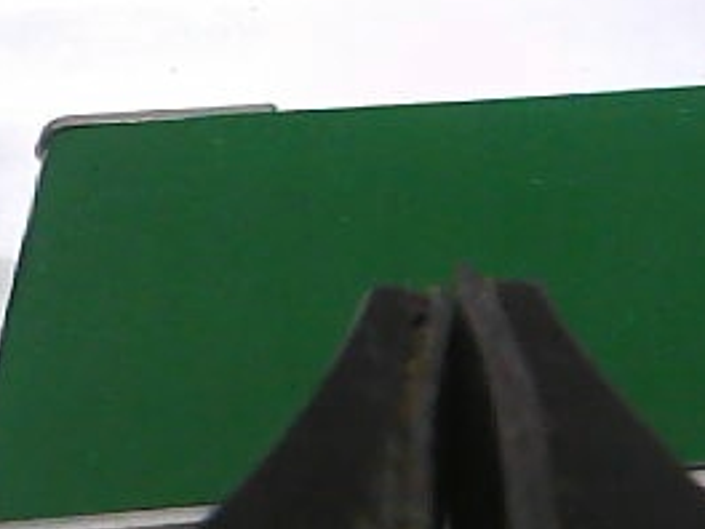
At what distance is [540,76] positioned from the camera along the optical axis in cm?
55.9

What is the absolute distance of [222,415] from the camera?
362 mm

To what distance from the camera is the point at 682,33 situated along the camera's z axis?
57.5 centimetres

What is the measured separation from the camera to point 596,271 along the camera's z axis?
0.389 metres

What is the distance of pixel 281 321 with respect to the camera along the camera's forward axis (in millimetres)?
383

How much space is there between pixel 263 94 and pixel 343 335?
20.3 cm

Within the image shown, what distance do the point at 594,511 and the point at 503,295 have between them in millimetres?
37

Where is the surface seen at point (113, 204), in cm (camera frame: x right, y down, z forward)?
(-7.5, -1.9, 41.9)

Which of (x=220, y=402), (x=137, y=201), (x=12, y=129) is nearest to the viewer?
(x=220, y=402)

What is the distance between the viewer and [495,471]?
94mm

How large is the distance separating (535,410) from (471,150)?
0.338 m

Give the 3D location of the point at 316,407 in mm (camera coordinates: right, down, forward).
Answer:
(-2, 10, 95)

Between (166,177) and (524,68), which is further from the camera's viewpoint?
(524,68)

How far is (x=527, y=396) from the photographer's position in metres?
0.095

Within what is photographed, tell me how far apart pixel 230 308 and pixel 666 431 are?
12.7 centimetres

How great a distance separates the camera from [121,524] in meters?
0.341

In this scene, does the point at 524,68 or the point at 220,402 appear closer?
the point at 220,402

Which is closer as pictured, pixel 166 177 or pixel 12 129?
pixel 166 177

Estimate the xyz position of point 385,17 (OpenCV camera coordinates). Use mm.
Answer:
(15, -113, 595)

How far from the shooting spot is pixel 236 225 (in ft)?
1.348

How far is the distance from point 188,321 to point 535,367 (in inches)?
11.47

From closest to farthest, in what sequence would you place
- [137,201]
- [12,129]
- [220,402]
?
[220,402]
[137,201]
[12,129]

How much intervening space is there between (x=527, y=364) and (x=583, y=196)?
31.6cm
